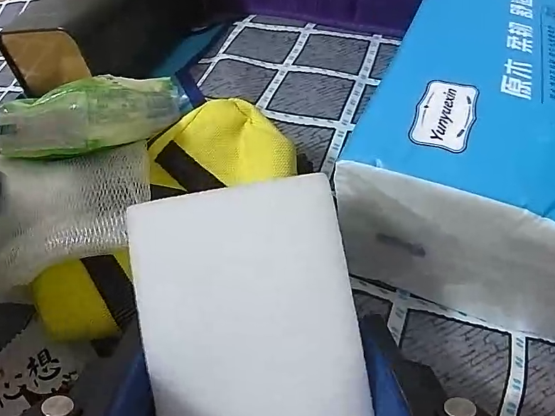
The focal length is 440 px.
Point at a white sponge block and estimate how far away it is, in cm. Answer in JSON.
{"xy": [243, 293], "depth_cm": 9.8}
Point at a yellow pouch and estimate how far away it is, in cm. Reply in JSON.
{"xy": [223, 143], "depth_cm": 16.1}
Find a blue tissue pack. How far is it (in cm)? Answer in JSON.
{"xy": [488, 191], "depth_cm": 9.3}
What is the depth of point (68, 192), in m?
0.136
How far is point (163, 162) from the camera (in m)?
0.167
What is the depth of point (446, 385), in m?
0.116
